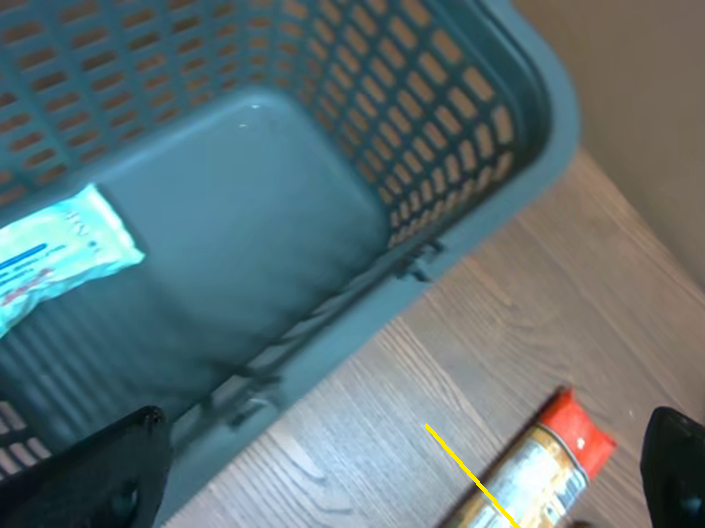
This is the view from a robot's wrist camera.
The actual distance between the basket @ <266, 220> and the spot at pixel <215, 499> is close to 26 centimeters.
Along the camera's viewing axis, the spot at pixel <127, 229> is 45 centimeters out.
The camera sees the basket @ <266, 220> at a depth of 48 centimeters.
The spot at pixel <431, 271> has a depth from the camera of 23 centimeters.
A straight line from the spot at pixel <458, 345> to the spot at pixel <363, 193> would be 20 centimeters long.
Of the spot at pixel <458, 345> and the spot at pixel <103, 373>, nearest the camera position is the spot at pixel <103, 373>.
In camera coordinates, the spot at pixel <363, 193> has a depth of 51 centimeters.
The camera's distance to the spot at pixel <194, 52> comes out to 42 centimeters.
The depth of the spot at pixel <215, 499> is 44 centimeters.
